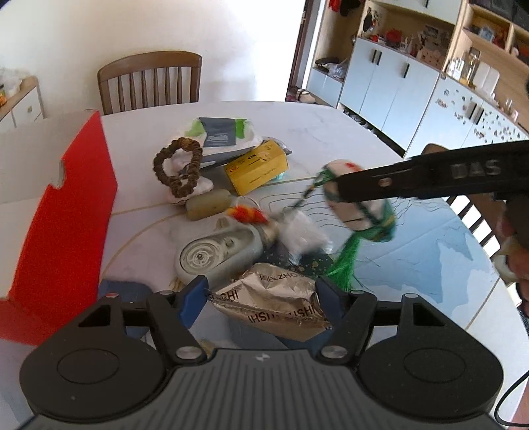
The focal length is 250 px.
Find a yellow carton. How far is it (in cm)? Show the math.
Location: (265, 161)
Edges: (231, 182), (283, 151)
Span in the image = sqrt((283 - 231)**2 + (182 - 151)**2) = 61 px
Physical span ~ 7.1 cm
Depth = focal length * physical span / span in the image = 250 * 7.1 / 61 = 29.1 cm
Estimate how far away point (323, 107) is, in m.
0.57
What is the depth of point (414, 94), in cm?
156.7
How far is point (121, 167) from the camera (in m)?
0.31
